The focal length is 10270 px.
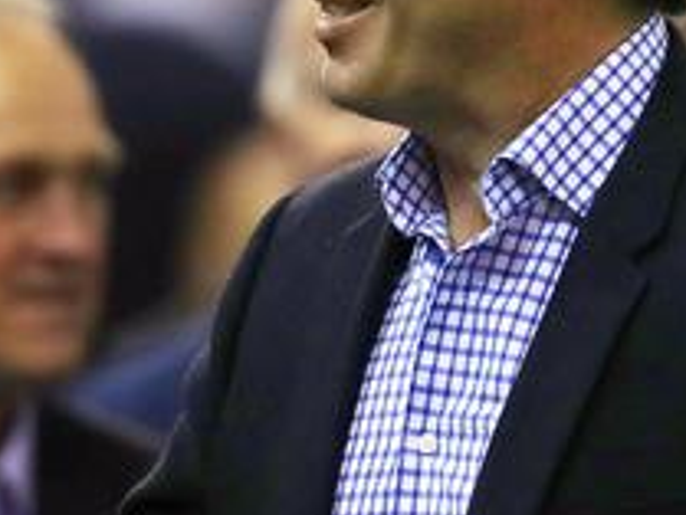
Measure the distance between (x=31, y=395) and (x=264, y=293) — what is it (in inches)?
160

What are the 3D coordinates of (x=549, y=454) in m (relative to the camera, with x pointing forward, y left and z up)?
(8.60, -0.17, -0.16)

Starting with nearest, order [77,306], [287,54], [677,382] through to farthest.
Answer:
[677,382], [77,306], [287,54]

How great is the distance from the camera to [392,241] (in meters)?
9.20

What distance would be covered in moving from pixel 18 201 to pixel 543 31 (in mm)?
4882

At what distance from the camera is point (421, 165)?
914cm

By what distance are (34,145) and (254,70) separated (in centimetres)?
1193

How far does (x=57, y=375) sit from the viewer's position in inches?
530

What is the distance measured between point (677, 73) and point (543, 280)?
25cm

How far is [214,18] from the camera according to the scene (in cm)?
2657

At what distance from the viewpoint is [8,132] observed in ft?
45.3

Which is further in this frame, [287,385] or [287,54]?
[287,54]

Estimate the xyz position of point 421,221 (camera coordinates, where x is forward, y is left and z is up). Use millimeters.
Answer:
(9058, -69, 32)

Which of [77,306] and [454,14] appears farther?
[77,306]

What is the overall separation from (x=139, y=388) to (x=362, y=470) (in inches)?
248

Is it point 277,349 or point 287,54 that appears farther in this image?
point 287,54

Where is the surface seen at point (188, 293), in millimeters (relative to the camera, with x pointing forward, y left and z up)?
(17953, 270, -63)

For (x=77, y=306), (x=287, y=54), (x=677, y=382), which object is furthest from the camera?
(x=287, y=54)

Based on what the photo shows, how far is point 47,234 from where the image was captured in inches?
537

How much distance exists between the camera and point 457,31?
889 centimetres

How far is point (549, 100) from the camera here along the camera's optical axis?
893 centimetres

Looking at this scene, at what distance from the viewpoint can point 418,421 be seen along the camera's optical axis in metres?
8.90

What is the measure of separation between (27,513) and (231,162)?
5.16 meters
